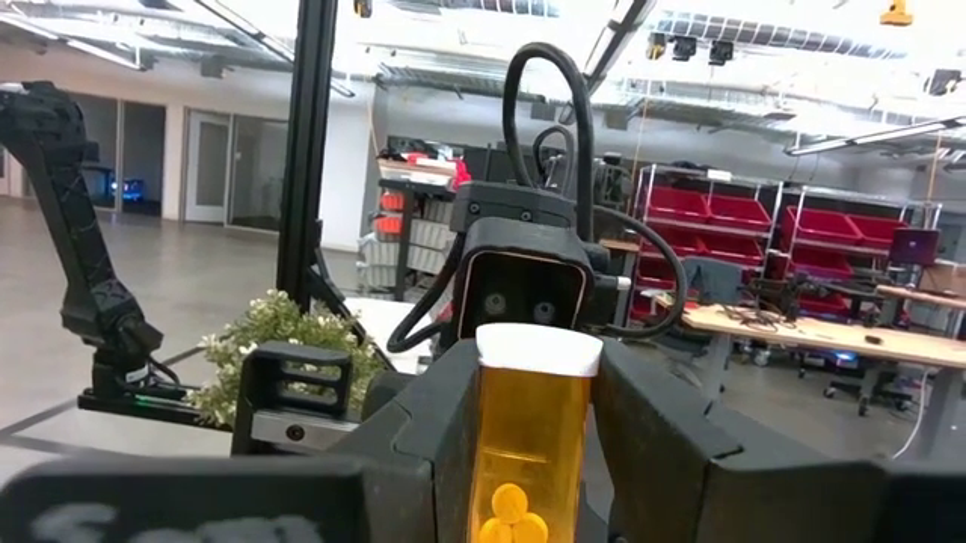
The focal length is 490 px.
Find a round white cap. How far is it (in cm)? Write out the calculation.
Pixel: (529, 347)
Opposite edges: (478, 342), (599, 355)
Size in the image = √((599 − 478)² + (355 − 342)²) = 122 px
Actual size ≈ 2.5 cm
Distance from the camera = focal length × actual size / size in the image = 490 × 2.5 / 122 = 10.0 cm
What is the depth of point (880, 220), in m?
3.94
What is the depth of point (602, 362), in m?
0.10
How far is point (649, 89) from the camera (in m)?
4.82
